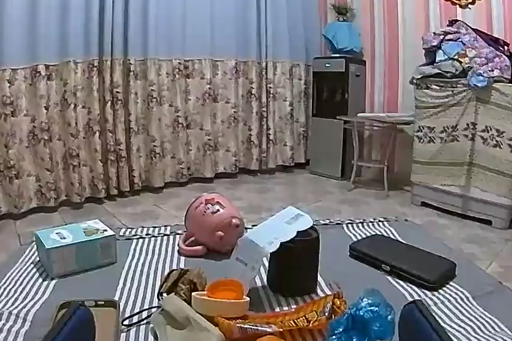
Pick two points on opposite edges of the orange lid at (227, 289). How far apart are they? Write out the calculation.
Real span ≈ 4.2 cm
Opposite edges: (206, 289), (244, 289)
Apparent span = 244 - 206 = 38 px
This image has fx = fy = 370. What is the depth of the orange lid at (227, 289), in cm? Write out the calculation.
Depth = focal length * real span / apparent span = 370 * 4.2 / 38 = 40.9 cm
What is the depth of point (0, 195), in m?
1.967
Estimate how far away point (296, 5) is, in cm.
297.1
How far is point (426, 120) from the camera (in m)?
2.158
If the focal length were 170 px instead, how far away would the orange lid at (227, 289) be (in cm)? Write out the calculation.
Depth = focal length * real span / apparent span = 170 * 4.2 / 38 = 18.8 cm
